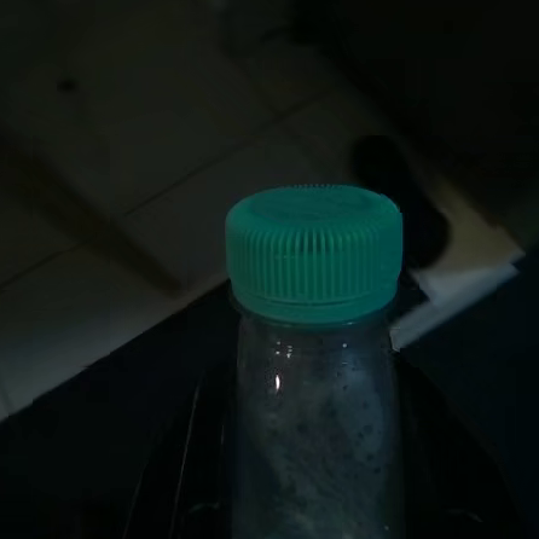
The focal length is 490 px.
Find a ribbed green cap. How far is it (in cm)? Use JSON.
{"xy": [316, 251], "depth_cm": 7.0}
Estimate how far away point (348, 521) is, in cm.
7.9
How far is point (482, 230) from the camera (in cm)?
69.9
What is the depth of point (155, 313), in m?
0.679
